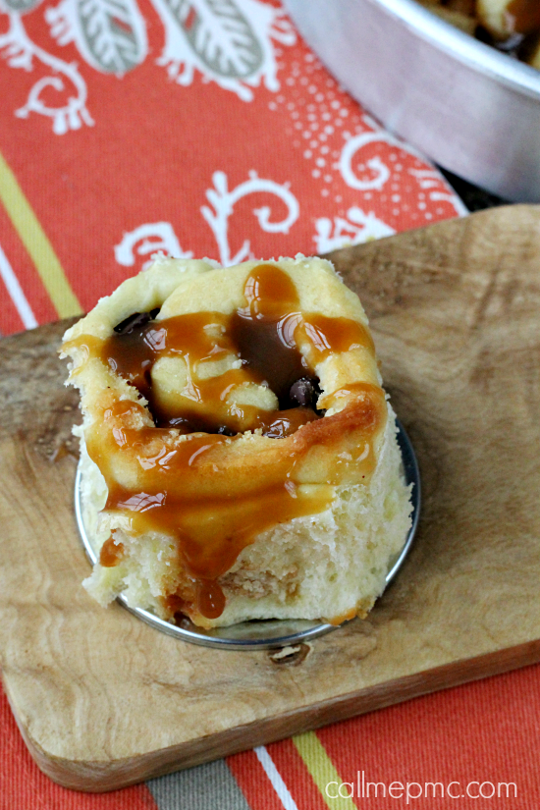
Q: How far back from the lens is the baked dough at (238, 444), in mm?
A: 279 millimetres
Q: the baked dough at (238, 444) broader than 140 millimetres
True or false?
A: false
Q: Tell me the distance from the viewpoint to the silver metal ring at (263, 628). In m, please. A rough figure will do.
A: 0.30 metres
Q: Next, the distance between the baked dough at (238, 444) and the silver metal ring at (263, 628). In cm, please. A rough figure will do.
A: 5 centimetres
